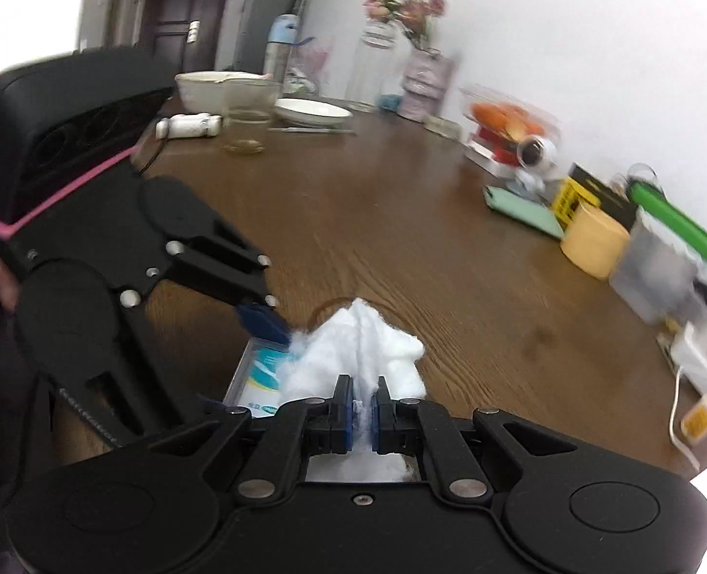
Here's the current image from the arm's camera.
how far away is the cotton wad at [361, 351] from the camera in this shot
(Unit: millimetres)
153 millimetres.
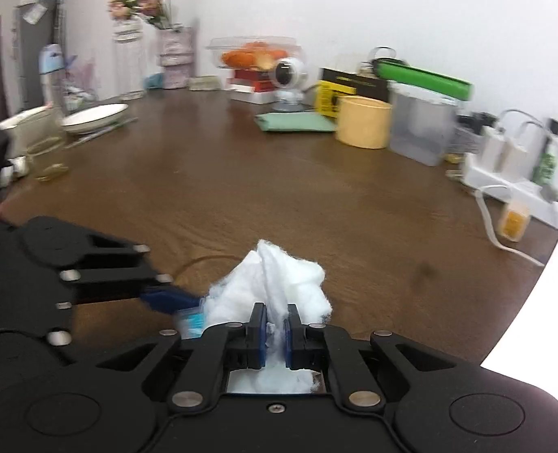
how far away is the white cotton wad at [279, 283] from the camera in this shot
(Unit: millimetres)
150 millimetres.
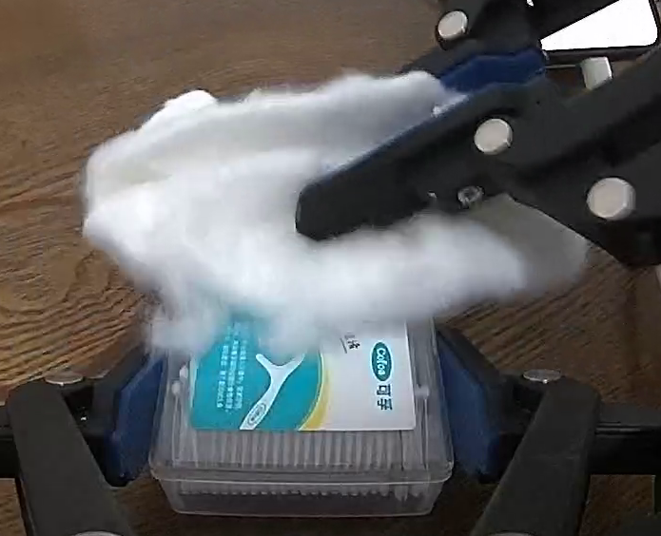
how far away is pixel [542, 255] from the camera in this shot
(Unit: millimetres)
137 millimetres.
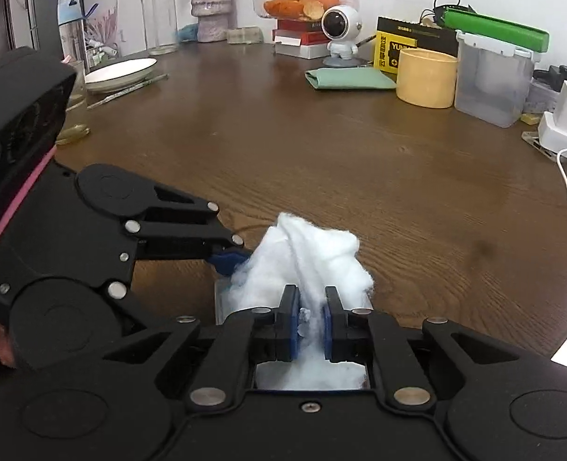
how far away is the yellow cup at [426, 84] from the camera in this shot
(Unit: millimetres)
433 millimetres.
